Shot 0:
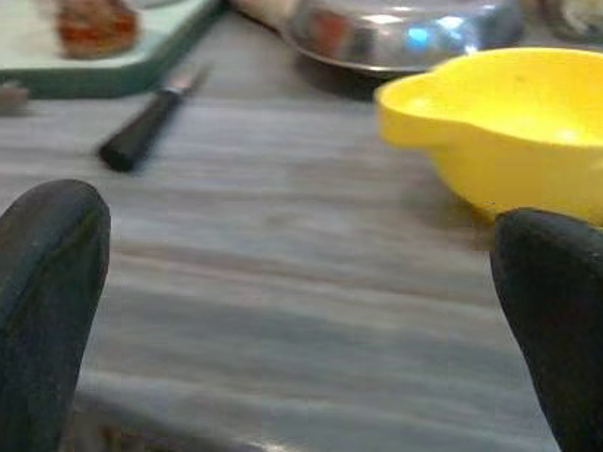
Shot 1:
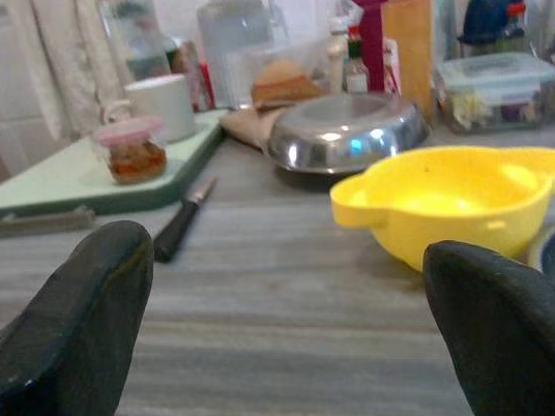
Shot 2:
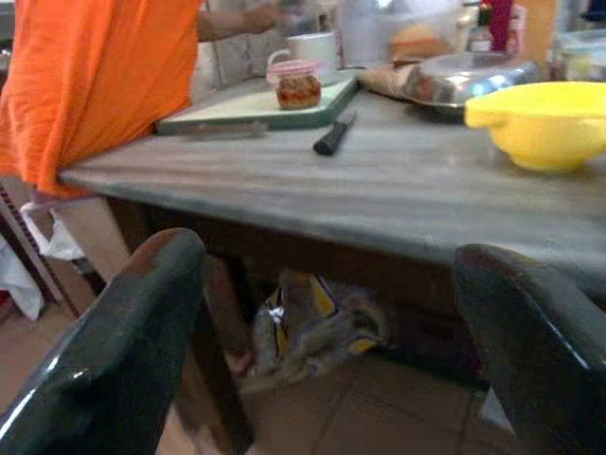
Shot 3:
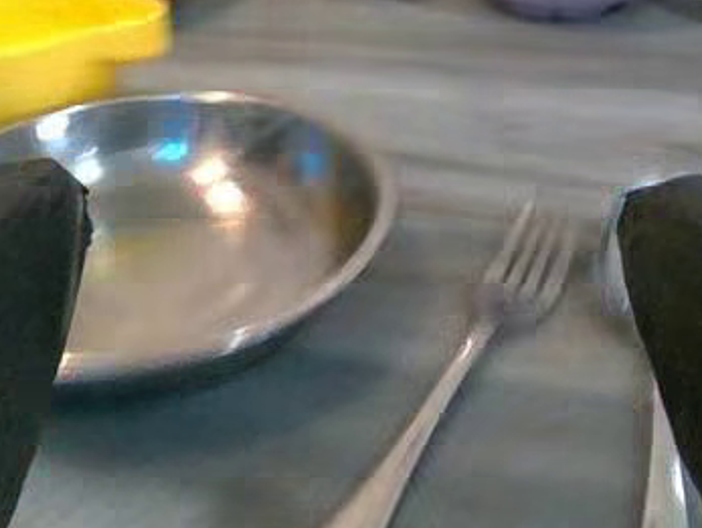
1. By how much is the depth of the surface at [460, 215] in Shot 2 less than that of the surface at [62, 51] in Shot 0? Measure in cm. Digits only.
16.8
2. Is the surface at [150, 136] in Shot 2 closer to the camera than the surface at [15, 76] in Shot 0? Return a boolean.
false
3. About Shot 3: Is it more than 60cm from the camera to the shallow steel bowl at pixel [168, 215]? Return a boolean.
false
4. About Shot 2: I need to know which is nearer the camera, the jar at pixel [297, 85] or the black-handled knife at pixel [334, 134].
black-handled knife
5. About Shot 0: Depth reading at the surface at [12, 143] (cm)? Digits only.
35.7
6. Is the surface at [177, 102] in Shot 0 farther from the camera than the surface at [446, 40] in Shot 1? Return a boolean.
false
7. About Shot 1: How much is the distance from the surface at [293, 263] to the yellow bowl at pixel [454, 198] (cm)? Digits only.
12.0
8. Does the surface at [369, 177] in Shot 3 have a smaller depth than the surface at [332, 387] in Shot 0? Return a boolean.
false
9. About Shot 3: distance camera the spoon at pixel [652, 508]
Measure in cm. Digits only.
19.4
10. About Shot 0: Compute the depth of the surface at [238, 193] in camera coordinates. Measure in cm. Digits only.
29.4
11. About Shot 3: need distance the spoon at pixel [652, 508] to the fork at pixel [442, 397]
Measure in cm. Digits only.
5.5
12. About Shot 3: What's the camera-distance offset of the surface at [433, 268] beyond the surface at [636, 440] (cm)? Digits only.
5.8
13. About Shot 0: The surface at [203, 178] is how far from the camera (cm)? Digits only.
30.9
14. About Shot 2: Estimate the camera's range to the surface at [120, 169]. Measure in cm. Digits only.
47.7
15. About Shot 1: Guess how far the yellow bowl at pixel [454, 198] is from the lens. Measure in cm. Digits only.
29.4
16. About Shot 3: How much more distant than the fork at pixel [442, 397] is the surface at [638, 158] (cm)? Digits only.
11.3
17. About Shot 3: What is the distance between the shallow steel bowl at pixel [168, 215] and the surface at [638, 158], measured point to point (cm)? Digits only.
18.8
